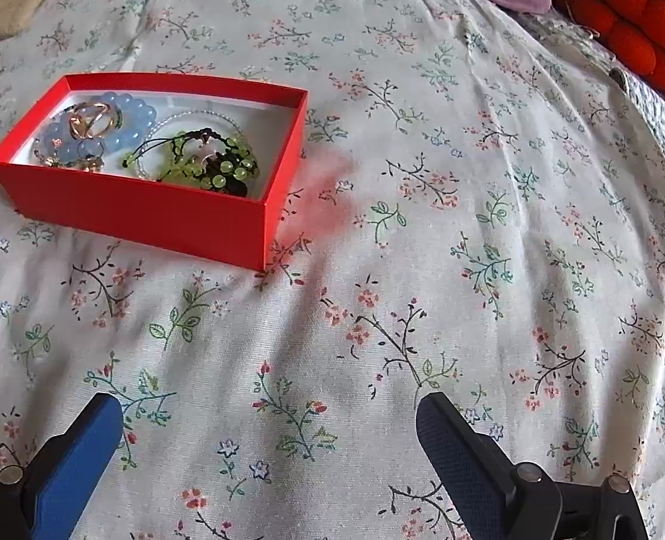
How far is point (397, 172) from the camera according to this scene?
24.3cm

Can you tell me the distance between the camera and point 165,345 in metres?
0.17

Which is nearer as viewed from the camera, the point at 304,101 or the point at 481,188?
the point at 304,101

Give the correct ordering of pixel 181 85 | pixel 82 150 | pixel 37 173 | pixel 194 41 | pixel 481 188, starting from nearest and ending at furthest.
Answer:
pixel 37 173
pixel 82 150
pixel 181 85
pixel 481 188
pixel 194 41

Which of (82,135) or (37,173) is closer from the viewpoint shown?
(37,173)

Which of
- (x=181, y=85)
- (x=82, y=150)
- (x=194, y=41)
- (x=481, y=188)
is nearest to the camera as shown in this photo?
(x=82, y=150)

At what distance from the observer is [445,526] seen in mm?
140

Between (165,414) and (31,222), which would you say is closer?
(165,414)

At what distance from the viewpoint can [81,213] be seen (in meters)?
0.17

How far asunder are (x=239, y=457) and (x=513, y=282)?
18.9 centimetres

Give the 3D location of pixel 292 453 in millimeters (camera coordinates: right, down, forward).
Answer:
(-16, 83, 151)

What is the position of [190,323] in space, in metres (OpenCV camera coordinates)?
(-0.072, 0.027, 0.174)

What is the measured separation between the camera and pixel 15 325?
0.497ft

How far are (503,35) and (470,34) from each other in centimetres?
5.4

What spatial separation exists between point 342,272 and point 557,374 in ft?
0.49

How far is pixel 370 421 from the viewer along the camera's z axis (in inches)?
6.42

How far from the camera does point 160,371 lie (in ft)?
0.53

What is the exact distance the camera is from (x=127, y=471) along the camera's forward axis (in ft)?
0.43

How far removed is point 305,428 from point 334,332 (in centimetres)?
4.9

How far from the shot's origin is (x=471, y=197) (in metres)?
0.24

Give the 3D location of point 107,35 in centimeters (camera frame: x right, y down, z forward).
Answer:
(-23.1, -26.8, 28.6)

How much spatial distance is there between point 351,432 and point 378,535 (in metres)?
0.05

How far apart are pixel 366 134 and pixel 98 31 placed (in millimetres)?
329
